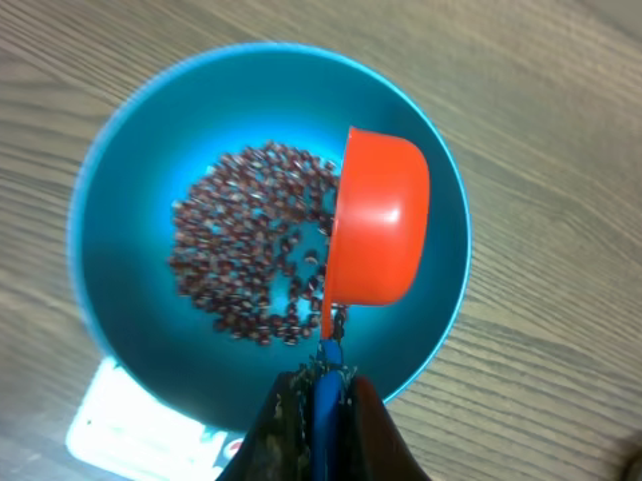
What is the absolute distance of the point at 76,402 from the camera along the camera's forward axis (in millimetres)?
261

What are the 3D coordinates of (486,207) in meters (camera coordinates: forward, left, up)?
(0.305, -0.118, 0.023)

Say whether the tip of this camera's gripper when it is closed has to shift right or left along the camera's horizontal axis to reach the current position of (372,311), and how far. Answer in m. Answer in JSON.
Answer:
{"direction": "right", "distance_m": 0.025}

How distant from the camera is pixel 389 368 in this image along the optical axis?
0.650ft

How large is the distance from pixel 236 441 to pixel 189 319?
81mm

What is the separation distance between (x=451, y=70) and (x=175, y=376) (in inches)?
10.69

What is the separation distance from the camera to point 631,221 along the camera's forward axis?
31.8cm

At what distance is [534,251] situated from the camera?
306 millimetres

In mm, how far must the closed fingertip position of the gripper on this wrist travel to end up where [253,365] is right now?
140

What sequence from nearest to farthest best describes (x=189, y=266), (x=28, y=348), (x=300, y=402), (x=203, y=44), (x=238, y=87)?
(x=300, y=402), (x=238, y=87), (x=189, y=266), (x=28, y=348), (x=203, y=44)

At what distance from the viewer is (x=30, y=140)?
0.897 ft

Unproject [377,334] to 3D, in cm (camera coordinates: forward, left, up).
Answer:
(22.4, -3.0, -4.9)

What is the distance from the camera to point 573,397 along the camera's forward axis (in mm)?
299

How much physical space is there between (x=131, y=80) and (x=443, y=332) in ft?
0.81

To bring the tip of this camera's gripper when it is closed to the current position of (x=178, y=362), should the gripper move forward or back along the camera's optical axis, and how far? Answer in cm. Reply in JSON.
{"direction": "forward", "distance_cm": 10.4}

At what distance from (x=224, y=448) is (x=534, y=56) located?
34.7cm

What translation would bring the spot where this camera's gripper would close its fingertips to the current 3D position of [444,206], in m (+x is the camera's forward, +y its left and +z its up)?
(0.108, -0.055, 0.050)

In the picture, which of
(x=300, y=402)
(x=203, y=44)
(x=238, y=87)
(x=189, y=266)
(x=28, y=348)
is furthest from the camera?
(x=203, y=44)

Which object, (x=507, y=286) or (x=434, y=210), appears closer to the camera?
(x=434, y=210)

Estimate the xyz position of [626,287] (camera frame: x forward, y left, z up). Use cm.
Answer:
(31.2, -22.7, -3.5)

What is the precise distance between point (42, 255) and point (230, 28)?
19.0 centimetres

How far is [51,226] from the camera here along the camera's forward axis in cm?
27.0

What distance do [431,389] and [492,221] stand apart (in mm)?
125

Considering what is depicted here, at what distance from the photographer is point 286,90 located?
214 millimetres

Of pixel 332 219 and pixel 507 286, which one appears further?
pixel 507 286

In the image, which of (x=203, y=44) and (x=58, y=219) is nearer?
(x=58, y=219)

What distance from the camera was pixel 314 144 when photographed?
245 millimetres
